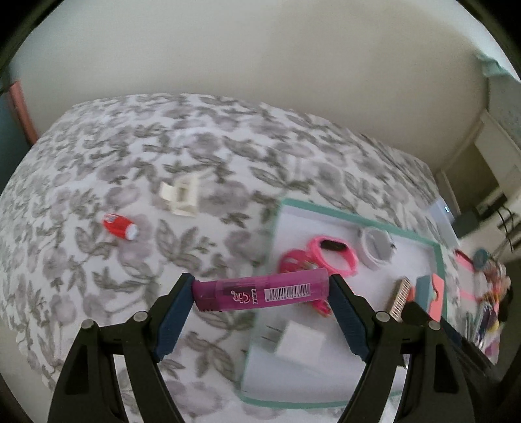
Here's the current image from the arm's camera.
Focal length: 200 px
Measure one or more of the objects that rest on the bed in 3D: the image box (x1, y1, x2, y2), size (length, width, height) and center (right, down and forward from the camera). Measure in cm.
red and white bottle: [103, 213, 138, 240], [5.5, 2.6, 1.8], [-18.5, 1.8, 21.6] cm
white plastic bracket: [160, 174, 199, 217], [5.0, 4.8, 2.9], [-10.3, -2.2, 24.6] cm

